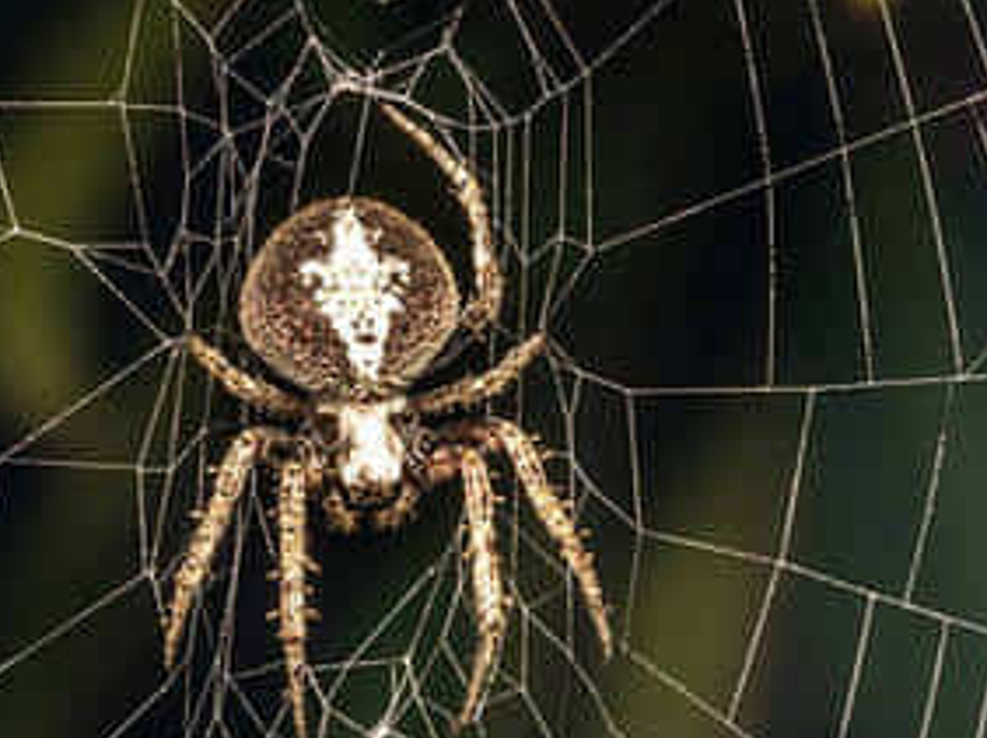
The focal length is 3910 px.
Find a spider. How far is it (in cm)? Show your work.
Position in the image: (369, 410)
Opposite edges: (383, 103), (460, 718)
Apparent span = sqrt((460 - 383)**2 + (718 - 103)**2) = 620 px
Actual span ~ 2.8 cm
Distance = focal length * actual span / apparent span = 3910 * 2.8 / 620 = 17.7 cm
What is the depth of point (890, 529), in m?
0.176
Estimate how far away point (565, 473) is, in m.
0.180
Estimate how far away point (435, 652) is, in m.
0.182
